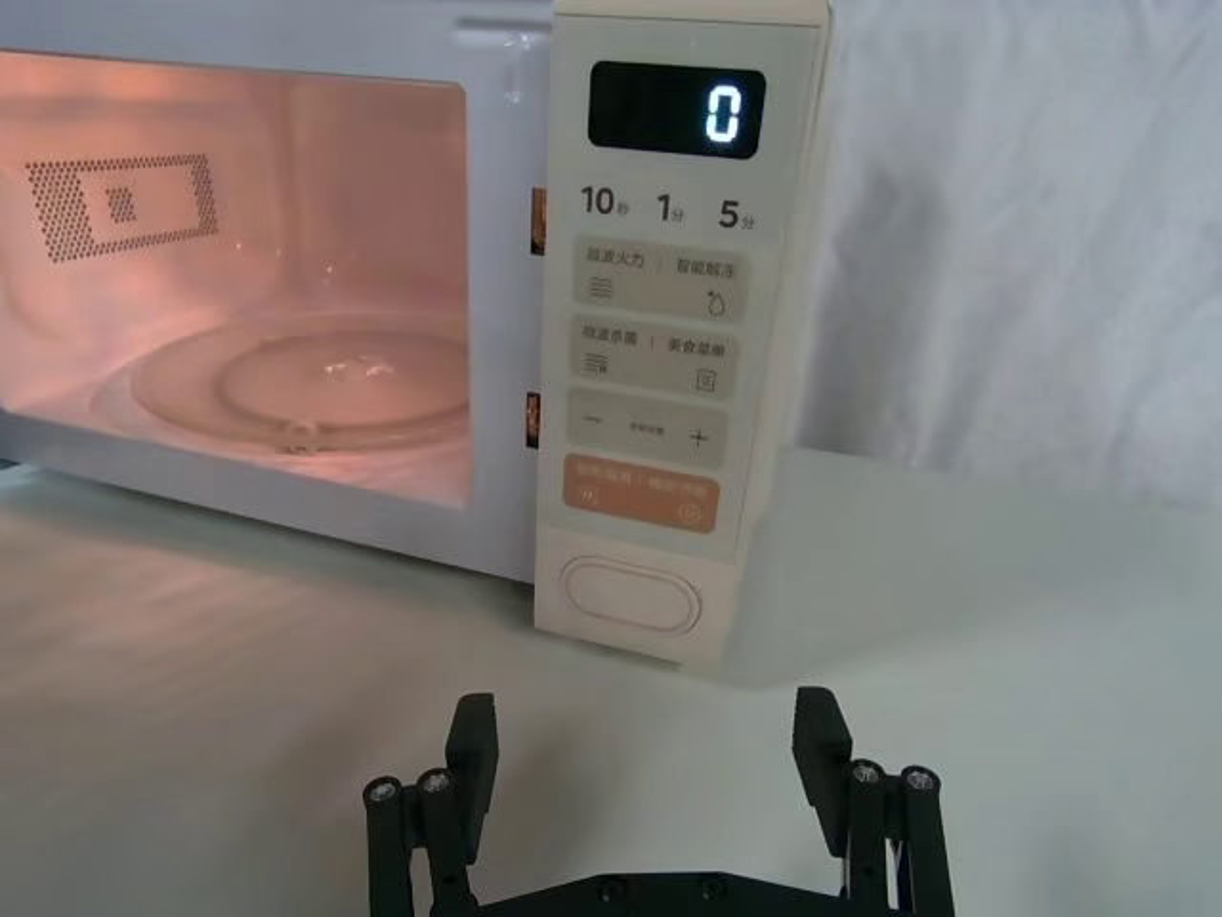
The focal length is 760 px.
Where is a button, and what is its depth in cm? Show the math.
Position in the image: (629, 595)
Edges: (562, 578), (699, 612)
Size in the image = sqrt((699 - 562)^2 + (612 - 578)^2) = 141 px
Actual size ≈ 5.7 cm
Distance from the camera = focal length * actual size / size in the image = 760 * 5.7 / 141 = 30.7 cm
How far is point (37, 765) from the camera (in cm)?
25.9
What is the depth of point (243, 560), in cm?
37.2
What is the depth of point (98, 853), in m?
0.233
